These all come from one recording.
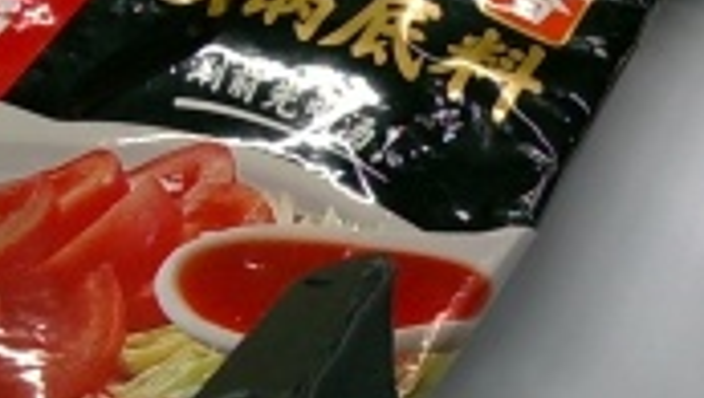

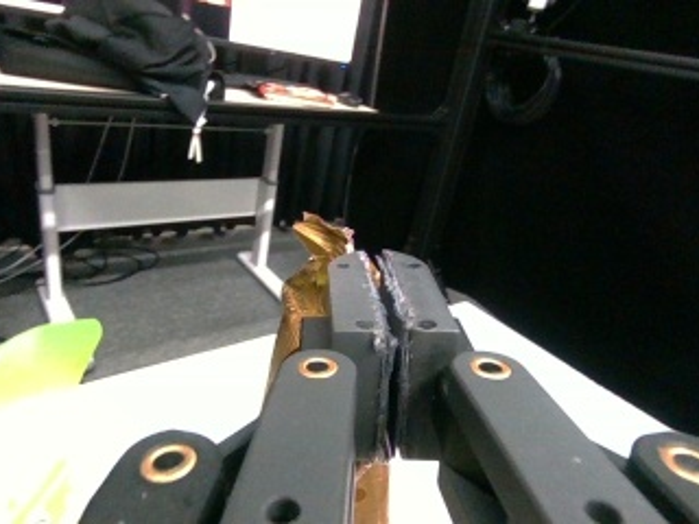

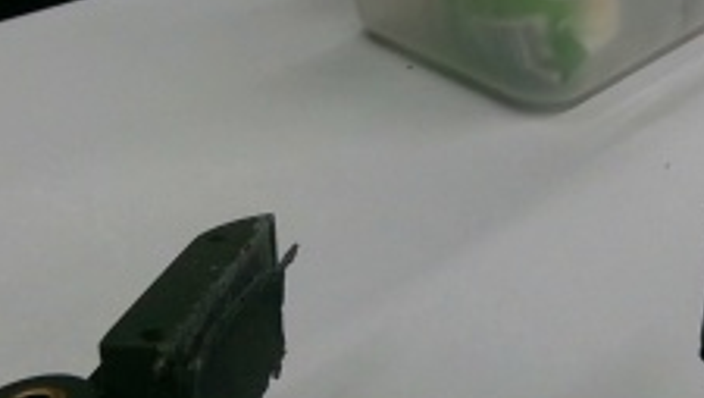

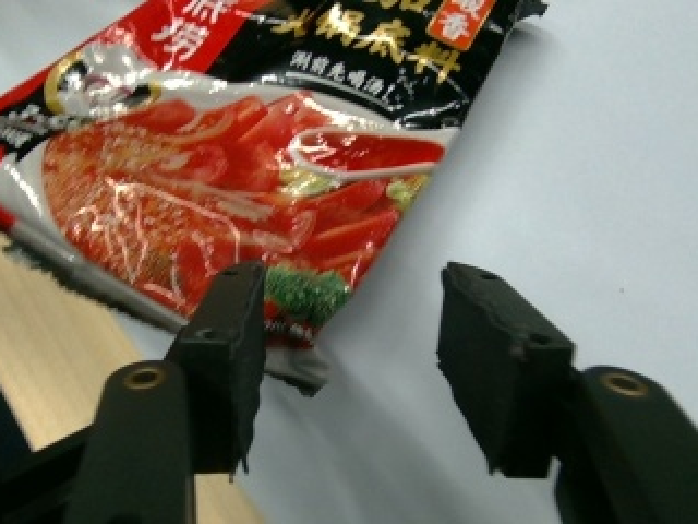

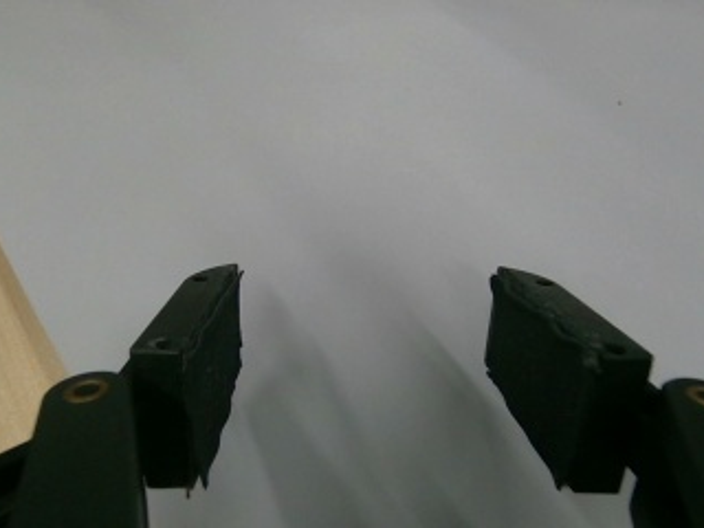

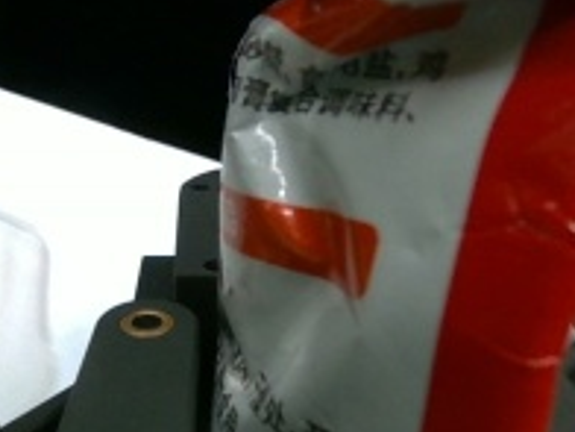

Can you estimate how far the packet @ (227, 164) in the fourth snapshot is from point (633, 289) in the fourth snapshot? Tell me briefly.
Close to 13.8 cm.
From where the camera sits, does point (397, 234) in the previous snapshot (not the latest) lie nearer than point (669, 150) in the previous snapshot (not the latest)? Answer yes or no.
Yes.
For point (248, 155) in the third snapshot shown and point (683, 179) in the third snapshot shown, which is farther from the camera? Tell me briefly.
Point (248, 155) in the third snapshot shown, I'd say.
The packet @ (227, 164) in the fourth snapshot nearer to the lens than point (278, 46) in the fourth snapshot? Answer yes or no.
Yes.
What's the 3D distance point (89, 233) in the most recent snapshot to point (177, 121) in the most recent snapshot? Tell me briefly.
I get 102.6 cm.
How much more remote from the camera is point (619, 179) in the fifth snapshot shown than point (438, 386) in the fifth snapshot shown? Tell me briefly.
Roughly 3.9 cm farther from the camera.
